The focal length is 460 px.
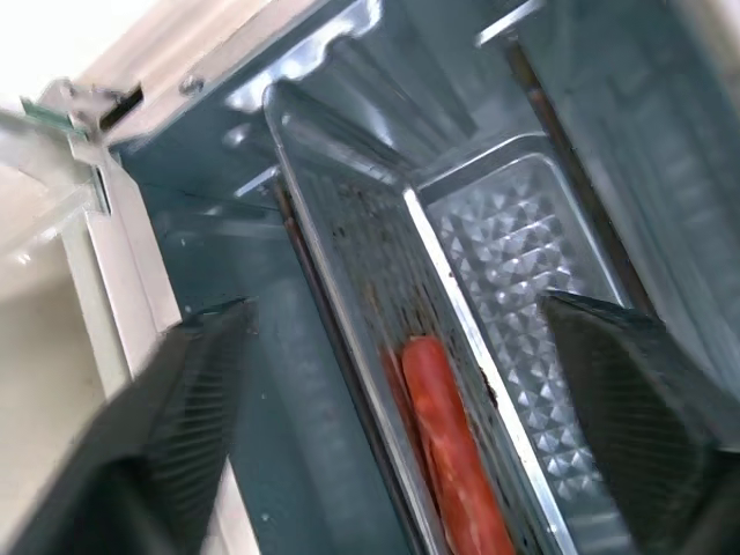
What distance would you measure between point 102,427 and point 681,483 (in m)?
0.08

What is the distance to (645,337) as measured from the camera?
0.07m

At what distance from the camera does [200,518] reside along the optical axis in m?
0.07

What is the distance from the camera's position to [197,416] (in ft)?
0.21

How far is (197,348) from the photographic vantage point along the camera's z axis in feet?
0.23

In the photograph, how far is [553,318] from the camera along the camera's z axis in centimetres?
9.5

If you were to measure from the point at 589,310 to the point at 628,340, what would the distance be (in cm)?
1.3

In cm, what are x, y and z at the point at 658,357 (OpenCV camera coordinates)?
(4.3, 1.2, 6.5)

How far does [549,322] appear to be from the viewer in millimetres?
98

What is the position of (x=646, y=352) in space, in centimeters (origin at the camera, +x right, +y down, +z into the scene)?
(4.2, 1.1, 6.6)

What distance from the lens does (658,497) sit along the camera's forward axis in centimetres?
6.3

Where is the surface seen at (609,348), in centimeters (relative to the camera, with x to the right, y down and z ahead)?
(3.9, 1.2, 7.3)

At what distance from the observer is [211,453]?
0.228 ft

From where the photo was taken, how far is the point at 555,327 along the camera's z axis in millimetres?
94
